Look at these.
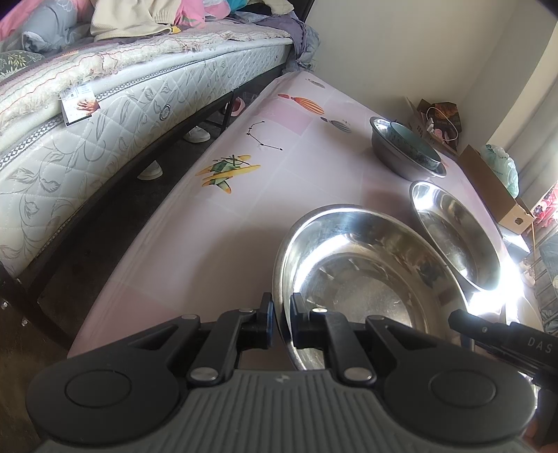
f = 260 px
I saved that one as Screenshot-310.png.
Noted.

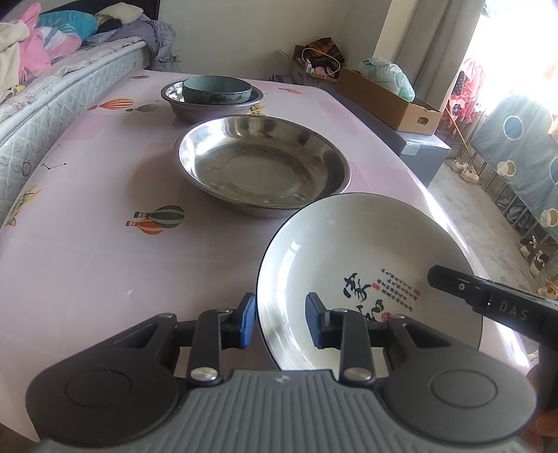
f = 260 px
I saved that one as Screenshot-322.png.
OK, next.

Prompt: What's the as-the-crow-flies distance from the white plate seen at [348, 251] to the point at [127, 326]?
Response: 179 mm

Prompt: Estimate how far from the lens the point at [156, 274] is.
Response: 189 mm

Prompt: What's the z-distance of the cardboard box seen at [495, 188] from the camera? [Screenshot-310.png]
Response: 757 mm

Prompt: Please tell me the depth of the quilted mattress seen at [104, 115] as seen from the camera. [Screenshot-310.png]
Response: 342 mm

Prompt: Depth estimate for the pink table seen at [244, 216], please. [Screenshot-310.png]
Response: 225 mm

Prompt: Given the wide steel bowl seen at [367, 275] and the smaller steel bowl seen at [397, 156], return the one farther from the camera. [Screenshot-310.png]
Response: the smaller steel bowl

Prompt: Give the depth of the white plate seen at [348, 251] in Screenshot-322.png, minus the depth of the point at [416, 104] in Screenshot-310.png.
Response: -1392 mm

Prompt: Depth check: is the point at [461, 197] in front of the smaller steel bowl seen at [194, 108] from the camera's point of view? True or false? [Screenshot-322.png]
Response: false

